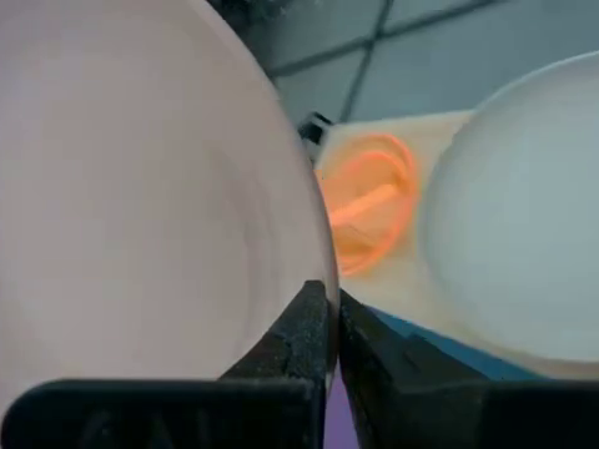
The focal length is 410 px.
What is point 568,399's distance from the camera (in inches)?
1.41

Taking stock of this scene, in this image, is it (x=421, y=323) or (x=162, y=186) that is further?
(x=421, y=323)

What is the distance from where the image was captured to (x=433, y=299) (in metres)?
0.330

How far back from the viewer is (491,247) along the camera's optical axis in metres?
0.310

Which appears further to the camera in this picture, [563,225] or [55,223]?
[563,225]

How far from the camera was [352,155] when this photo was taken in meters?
0.460

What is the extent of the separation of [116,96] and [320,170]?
0.379m

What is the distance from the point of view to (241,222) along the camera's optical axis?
0.130 metres

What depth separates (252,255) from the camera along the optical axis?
131 mm

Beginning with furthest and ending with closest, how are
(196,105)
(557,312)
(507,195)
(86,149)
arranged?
(507,195) → (557,312) → (86,149) → (196,105)

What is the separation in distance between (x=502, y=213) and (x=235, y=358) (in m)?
0.252

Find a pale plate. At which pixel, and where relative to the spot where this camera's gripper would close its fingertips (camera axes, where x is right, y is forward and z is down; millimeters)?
(557,225), offset (171, 174, -19)

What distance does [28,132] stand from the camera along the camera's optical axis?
0.146 metres

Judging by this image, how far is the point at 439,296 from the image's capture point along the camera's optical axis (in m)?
0.328

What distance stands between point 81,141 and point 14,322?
8.6 centimetres

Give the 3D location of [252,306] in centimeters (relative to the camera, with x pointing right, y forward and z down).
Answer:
(-1.6, 13.4, 2.7)

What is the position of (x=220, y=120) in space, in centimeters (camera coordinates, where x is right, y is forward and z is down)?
(-2.4, 11.9, -3.1)

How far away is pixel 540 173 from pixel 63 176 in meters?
0.300
